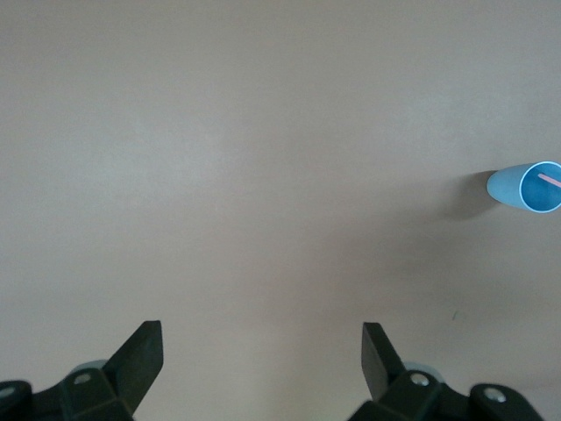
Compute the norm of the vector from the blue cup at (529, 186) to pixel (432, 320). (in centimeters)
About 29.4 cm, straight-line.

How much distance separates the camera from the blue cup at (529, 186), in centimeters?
Somewhere near 58.5 cm.

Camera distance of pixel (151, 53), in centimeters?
Around 57.9 cm.

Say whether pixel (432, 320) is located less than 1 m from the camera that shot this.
Yes.

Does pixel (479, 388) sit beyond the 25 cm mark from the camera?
No.

